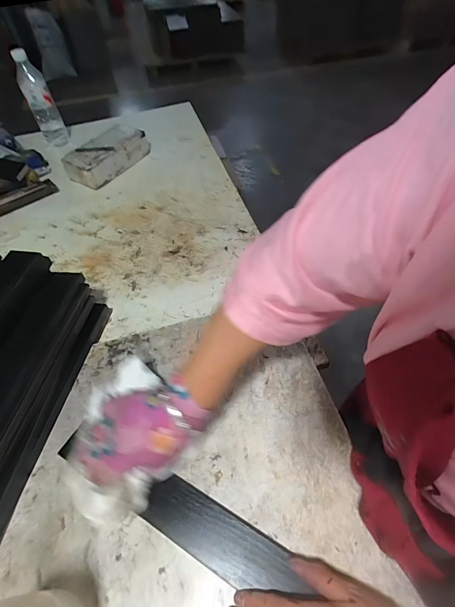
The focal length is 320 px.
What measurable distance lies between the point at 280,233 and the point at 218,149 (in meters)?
2.00

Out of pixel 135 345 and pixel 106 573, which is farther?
pixel 135 345

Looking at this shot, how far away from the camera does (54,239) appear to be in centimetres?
71.7

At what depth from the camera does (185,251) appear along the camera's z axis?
657mm

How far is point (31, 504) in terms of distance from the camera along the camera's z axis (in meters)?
0.38

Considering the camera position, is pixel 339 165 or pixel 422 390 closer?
pixel 422 390

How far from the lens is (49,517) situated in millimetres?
372

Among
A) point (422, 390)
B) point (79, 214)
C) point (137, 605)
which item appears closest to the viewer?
point (422, 390)

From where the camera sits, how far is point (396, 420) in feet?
0.74

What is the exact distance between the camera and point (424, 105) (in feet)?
0.66

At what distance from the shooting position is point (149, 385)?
0.42m

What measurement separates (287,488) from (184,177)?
2.286ft

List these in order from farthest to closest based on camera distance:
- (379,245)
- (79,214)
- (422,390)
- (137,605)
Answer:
(79,214), (137,605), (379,245), (422,390)

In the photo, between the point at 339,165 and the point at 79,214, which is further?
the point at 79,214

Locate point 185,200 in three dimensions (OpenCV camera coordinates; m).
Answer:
(-0.101, -0.245, 0.773)

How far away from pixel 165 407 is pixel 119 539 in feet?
0.51

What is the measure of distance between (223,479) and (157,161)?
807 millimetres

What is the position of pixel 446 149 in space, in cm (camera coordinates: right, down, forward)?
(11.7, -8.3, 17.4)

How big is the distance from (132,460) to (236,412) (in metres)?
0.15

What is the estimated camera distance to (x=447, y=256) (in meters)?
0.18

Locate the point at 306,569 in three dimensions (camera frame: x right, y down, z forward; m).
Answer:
(0.074, 0.248, 0.303)

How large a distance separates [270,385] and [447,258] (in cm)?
30.9

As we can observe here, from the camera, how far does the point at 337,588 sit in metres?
0.28
